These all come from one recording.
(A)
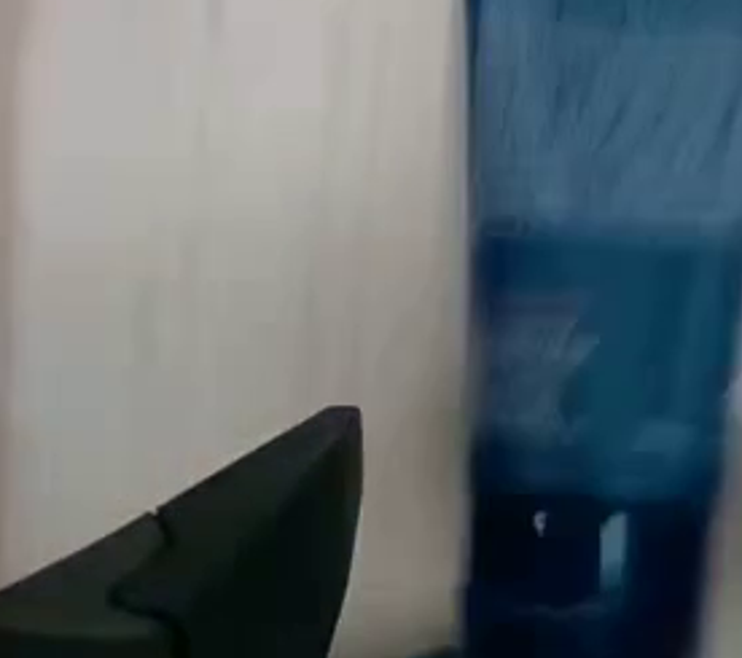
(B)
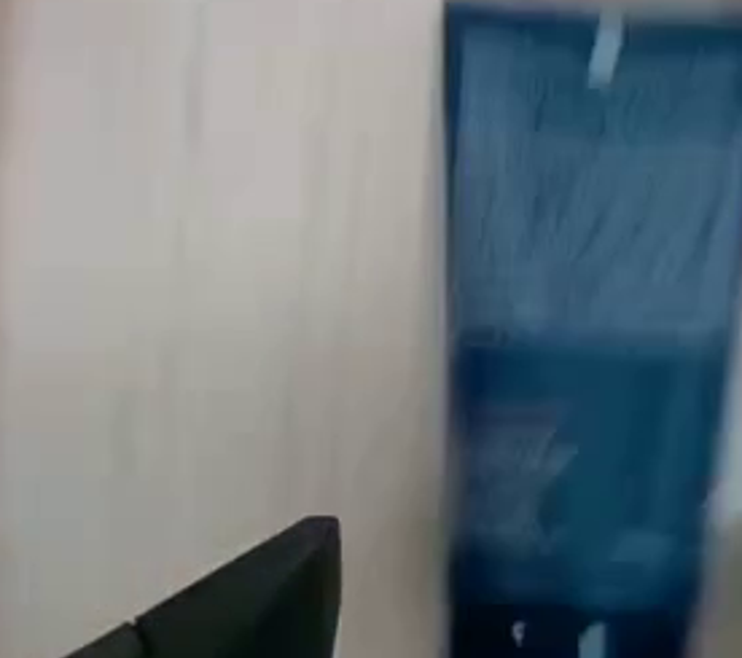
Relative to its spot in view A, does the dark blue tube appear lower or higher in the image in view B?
lower
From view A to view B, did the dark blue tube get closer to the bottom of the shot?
yes
